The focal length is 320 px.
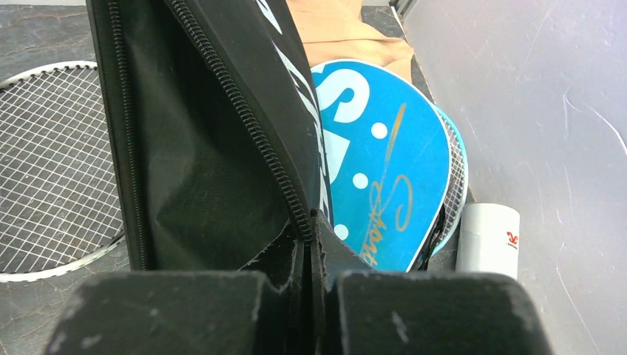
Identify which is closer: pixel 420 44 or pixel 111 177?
pixel 111 177

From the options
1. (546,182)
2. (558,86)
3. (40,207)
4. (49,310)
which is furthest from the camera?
(546,182)

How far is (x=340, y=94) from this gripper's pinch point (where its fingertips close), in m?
0.279

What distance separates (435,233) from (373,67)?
0.732 feet

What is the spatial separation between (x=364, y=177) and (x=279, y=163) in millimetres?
280

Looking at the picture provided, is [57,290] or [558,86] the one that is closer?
[57,290]

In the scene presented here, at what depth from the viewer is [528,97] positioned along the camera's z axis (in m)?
0.399

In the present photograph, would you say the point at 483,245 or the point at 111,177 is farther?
the point at 483,245

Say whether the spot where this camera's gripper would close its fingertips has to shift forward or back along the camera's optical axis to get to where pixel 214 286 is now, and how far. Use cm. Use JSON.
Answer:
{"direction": "back", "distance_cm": 11.6}

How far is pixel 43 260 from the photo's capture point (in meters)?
0.298

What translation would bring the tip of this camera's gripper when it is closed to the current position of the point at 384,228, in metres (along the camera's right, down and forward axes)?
(0.085, 0.041, 0.216)

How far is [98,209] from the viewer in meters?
0.323

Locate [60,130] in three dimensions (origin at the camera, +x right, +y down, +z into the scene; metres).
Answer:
(-0.267, -0.051, 0.338)

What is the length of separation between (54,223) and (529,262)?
0.571m

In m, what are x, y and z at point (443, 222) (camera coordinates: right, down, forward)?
(0.159, 0.054, 0.385)

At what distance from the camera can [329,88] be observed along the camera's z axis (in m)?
0.396

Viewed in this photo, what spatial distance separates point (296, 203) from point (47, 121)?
14.31 inches

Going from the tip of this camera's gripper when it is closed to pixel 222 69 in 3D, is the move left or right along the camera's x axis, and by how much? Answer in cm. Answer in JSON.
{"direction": "left", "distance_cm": 2.7}

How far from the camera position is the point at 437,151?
40.9cm

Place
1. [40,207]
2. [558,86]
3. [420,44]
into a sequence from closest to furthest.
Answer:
[40,207], [558,86], [420,44]

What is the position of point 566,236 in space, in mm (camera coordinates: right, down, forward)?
(311, 70, 386)

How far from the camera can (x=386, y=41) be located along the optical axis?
0.464 metres

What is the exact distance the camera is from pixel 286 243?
0.099m

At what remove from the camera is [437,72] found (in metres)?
0.527

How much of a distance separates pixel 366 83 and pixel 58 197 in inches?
14.30

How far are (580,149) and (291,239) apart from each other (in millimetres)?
403

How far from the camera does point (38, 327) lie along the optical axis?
0.283 m
